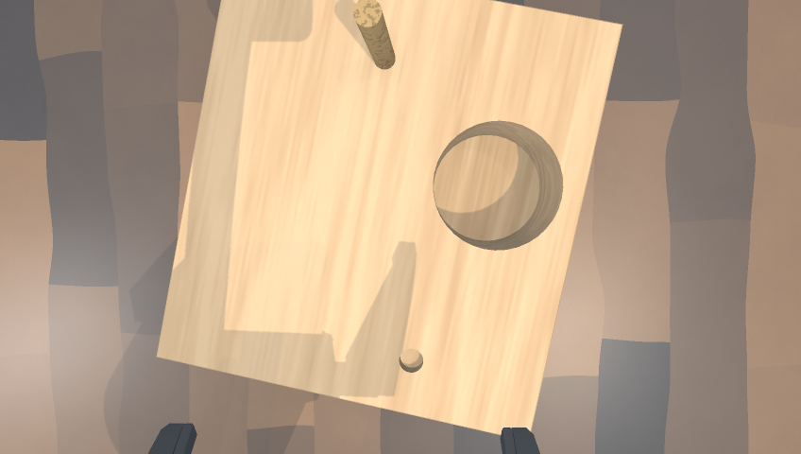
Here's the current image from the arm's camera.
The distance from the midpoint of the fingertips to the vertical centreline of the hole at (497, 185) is 3 in.
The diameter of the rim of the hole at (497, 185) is 2 in.
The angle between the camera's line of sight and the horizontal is 85 degrees.
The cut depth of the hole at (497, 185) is 2 in.
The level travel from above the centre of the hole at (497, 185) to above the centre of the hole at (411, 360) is 3 in.
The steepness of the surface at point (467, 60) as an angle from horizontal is 0 degrees.
